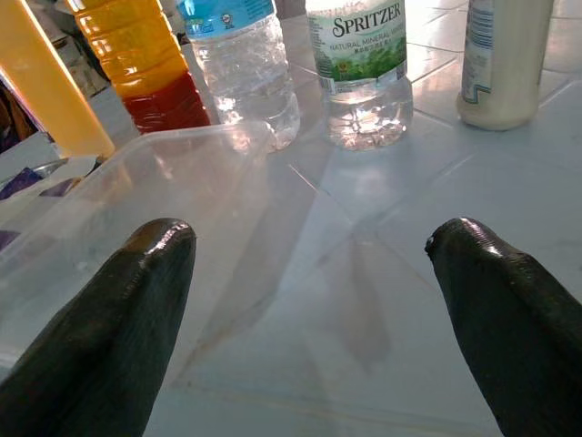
In terms of distance to the camera, which is greater: the spot at x=506, y=29 or the spot at x=280, y=93?
Options: the spot at x=280, y=93 | the spot at x=506, y=29
=> the spot at x=280, y=93
In terms of distance from the camera, does the spot at x=253, y=362 exceed the spot at x=79, y=127?
Options: Yes | No
=> No
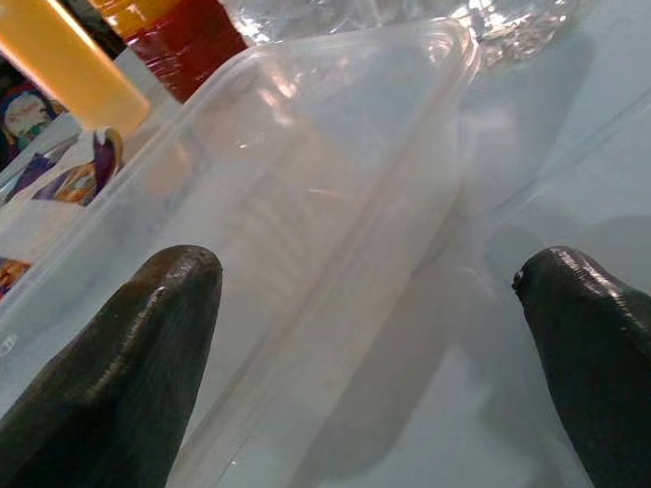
In terms of distance to the camera, which is greater: the spot at x=584, y=474 or the spot at x=561, y=107?
Options: the spot at x=584, y=474 | the spot at x=561, y=107
=> the spot at x=561, y=107
In terms of distance from the camera, does the spot at x=512, y=9 exceed the spot at x=637, y=307?
Options: Yes | No
=> Yes
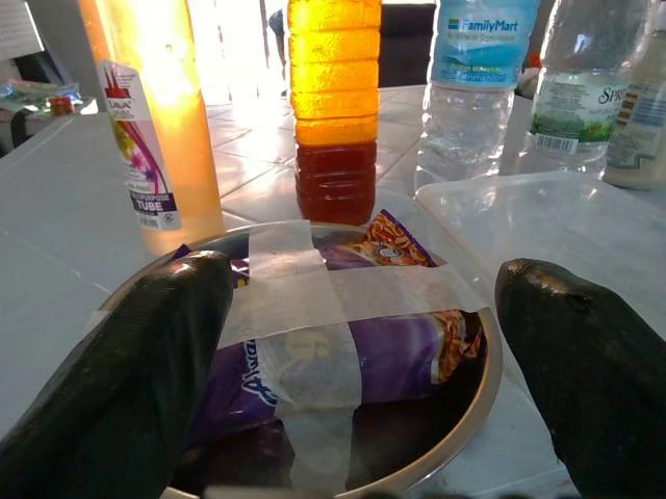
In terms of distance to the camera, which is greater: the spot at x=638, y=150 or the taped purple packet at x=395, y=359?
Options: the spot at x=638, y=150 | the taped purple packet at x=395, y=359
=> the spot at x=638, y=150
In terms of distance from the camera, does the spot at x=82, y=186 exceed the spot at x=523, y=261?
Options: Yes | No
=> Yes
